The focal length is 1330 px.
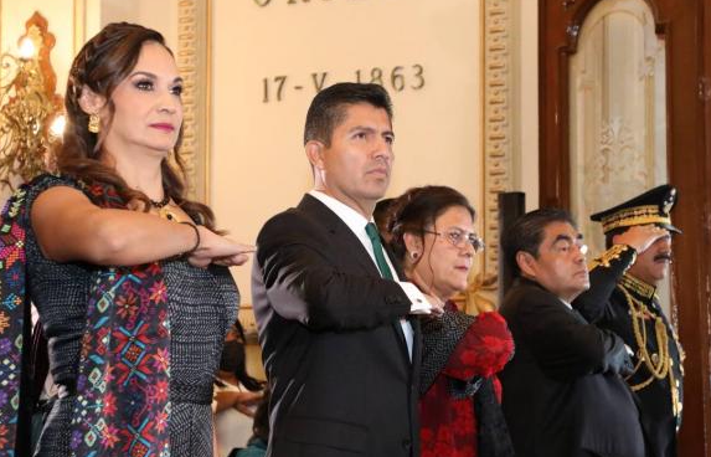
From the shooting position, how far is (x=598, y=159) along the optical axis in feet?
21.2

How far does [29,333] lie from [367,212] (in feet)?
3.29

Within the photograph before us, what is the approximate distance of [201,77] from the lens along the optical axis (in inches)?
306

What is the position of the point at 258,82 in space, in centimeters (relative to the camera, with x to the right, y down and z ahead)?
(-56, -84, 767)

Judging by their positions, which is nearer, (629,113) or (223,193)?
(629,113)

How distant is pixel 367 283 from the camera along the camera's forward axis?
2.78 m

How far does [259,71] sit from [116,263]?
5437 mm

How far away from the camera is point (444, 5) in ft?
23.7

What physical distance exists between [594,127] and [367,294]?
3962 mm

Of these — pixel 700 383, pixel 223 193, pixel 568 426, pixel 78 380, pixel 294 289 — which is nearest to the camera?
pixel 78 380

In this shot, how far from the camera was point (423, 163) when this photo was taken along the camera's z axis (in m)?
7.18

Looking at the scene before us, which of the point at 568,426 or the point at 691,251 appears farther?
the point at 691,251

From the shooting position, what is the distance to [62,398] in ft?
7.86

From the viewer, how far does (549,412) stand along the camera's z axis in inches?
171

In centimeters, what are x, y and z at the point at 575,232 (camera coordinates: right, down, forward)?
(77, 2, 464)

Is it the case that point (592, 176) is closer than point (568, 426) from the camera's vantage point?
No

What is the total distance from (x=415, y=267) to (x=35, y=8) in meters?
4.63

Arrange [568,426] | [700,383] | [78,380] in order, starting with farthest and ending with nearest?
[700,383] > [568,426] > [78,380]

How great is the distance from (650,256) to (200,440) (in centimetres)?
294

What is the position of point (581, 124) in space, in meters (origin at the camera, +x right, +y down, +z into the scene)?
(1.11, -0.51, 6.55)

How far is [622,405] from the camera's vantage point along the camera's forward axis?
14.6 ft

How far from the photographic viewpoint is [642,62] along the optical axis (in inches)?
251

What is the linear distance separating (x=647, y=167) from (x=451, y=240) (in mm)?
2774
